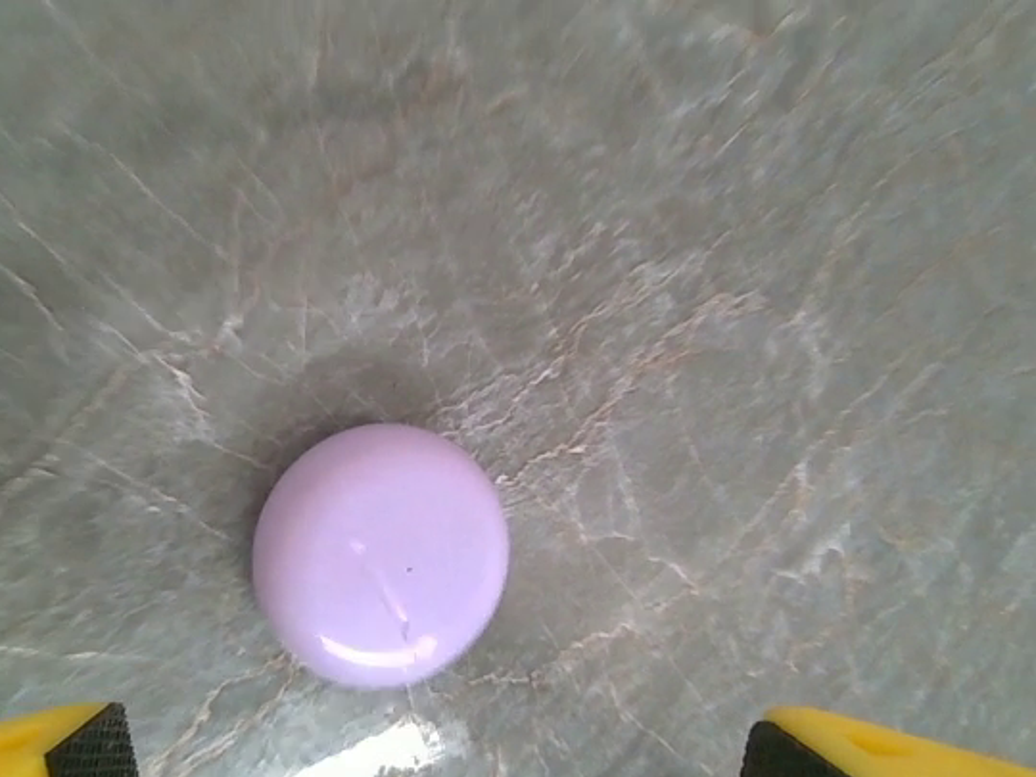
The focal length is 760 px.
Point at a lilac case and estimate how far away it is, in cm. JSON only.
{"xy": [380, 555], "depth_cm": 13.3}
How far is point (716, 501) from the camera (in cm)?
20.5
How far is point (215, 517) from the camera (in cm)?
13.8
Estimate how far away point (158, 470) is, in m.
0.132
